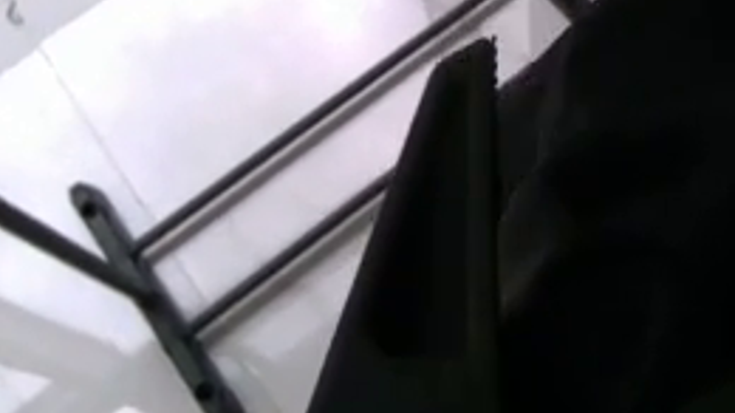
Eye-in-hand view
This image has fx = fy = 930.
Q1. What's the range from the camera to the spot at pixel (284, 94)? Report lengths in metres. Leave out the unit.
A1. 1.26

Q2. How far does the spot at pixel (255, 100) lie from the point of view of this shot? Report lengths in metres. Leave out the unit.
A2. 1.26

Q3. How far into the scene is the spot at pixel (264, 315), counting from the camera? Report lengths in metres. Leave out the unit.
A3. 1.19

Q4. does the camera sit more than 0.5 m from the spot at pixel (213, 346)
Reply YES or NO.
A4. YES

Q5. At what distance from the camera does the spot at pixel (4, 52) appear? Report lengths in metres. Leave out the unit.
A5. 1.33

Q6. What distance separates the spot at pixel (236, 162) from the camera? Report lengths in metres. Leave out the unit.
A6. 1.24

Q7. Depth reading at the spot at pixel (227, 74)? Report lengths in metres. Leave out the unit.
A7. 1.28

